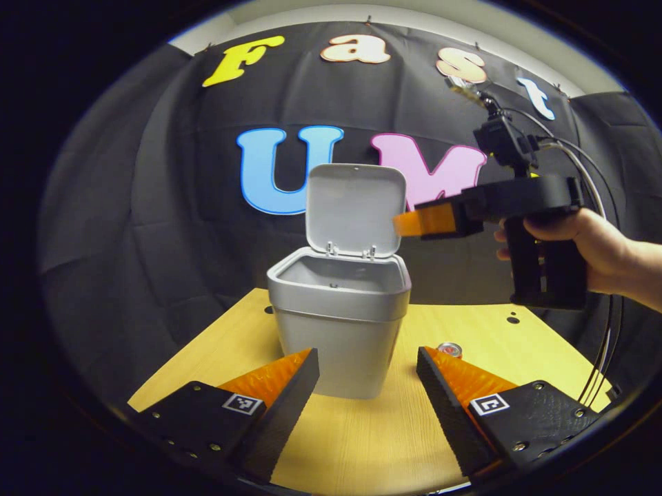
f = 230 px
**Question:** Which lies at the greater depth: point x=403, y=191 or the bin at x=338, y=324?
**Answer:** It's point x=403, y=191.

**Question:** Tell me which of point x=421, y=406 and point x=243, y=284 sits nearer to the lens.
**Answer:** point x=421, y=406

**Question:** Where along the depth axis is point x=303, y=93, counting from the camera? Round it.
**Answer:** 20 in, roughly.

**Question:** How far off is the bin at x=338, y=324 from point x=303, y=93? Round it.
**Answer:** My estimate is 27 in.

